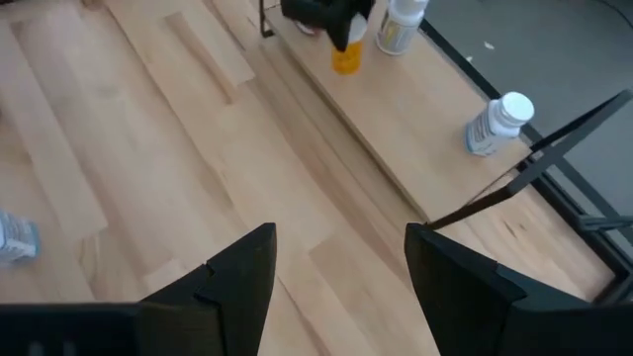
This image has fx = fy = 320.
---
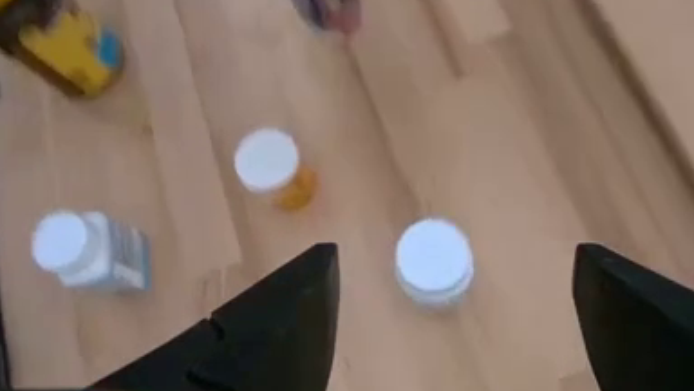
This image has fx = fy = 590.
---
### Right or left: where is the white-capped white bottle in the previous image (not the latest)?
right

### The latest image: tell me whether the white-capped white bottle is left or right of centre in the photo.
left

